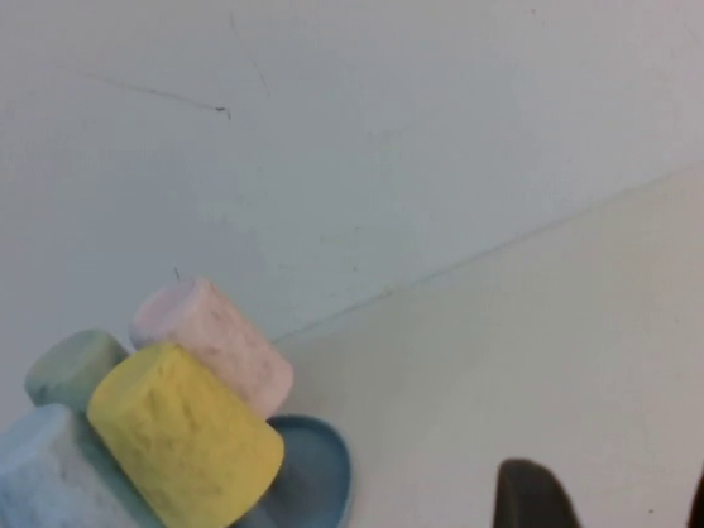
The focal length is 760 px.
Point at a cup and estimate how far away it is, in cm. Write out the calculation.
Pixel: (186, 441)
Endpoints: (111, 371), (250, 509)
Size in pixels = √((250 − 111)² + (509 − 371)²) = 196 px
True size ≈ 10.2 cm
Depth = focal length × true size / size in pixels = 760 × 10.2 / 196 = 39.6 cm
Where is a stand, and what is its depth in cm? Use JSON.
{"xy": [330, 474], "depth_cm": 47.0}
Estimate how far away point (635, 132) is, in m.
0.553
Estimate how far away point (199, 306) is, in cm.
44.3
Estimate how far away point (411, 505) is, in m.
0.420
